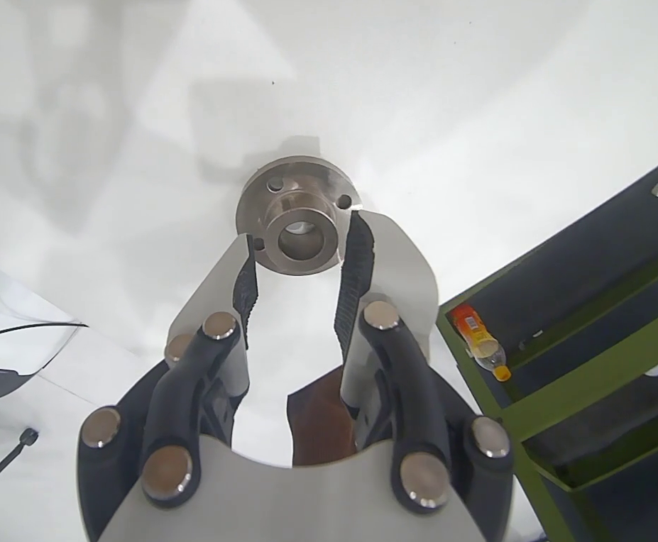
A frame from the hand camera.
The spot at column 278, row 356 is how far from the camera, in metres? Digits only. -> 0.215
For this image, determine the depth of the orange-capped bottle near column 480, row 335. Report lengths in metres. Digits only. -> 0.865
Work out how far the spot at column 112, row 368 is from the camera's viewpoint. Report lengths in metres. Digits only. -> 1.083
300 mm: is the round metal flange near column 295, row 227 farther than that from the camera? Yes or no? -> No
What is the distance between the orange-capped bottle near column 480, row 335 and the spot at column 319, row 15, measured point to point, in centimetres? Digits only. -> 87.6
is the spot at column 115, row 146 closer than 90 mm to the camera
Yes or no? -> No
